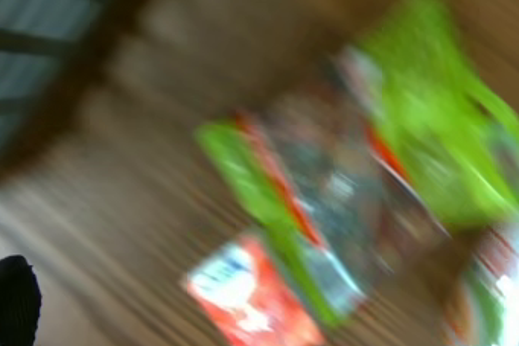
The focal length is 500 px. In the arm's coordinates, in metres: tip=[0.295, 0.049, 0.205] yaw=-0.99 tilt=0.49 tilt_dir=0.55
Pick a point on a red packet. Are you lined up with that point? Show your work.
Red packet: at (248, 302)
Where the gripper would land: (277, 174)
Gap right in the picture ≈ -0.015 m
Gap up in the picture ≈ -0.073 m
Picture right, in the arm's axes = (cos(yaw), sin(yaw)) = (cos(-0.99), sin(-0.99)) = (0.549, -0.836)
Picture up, in the arm's axes = (-sin(yaw), cos(yaw)) = (0.836, 0.549)
Move = gap right * picture right + gap up * picture up = -0.015 * (0.549, -0.836) + (-0.073) * (0.836, 0.549) = (-0.069, -0.028) m
Goal = tip + move = (0.295, 0.049) + (-0.069, -0.028) = (0.226, 0.021) m
Distance to move = sqrt((-0.069)^2 + (-0.028)^2) = 0.074 m
Lined up (within 0.02 m)? 0.074 >= 0.02, so no
